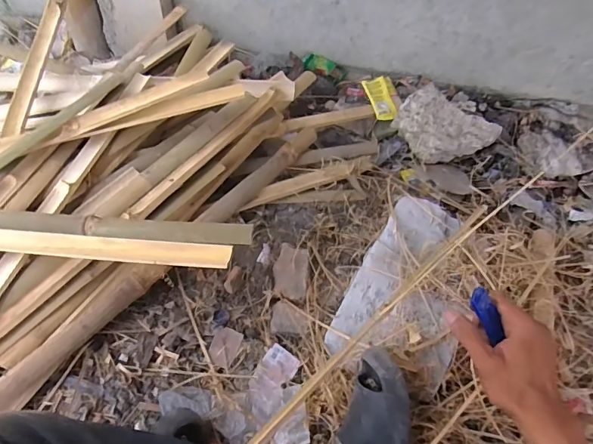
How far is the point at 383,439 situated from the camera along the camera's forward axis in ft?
1.883

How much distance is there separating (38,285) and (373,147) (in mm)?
761

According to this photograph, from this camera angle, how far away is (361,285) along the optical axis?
0.744 meters

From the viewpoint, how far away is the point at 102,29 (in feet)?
3.603

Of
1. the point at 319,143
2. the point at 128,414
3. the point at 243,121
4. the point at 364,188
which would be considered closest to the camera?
the point at 128,414

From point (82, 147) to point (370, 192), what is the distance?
581mm

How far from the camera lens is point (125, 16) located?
1.057 meters

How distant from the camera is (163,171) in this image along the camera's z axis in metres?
0.788

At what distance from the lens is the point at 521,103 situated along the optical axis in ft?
3.648

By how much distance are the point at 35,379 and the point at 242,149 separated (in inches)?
21.55

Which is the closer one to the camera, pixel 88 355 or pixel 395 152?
pixel 88 355

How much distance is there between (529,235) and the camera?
2.825ft

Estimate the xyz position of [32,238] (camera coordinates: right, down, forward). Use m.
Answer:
(-0.402, 0.025, 0.644)

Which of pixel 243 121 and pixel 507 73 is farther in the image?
pixel 507 73

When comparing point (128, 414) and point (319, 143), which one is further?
point (319, 143)

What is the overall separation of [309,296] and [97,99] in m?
0.541

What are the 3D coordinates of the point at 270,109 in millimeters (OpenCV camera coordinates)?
(-56, -242, 914)

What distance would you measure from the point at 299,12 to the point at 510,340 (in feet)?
2.993

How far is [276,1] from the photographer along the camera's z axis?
40.56 inches

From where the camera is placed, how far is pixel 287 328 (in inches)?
29.47

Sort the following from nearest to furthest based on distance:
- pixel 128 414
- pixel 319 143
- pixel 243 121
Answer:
1. pixel 128 414
2. pixel 243 121
3. pixel 319 143

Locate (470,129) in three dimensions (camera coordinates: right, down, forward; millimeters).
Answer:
(407, -217, 994)

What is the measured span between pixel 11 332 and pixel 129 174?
321mm
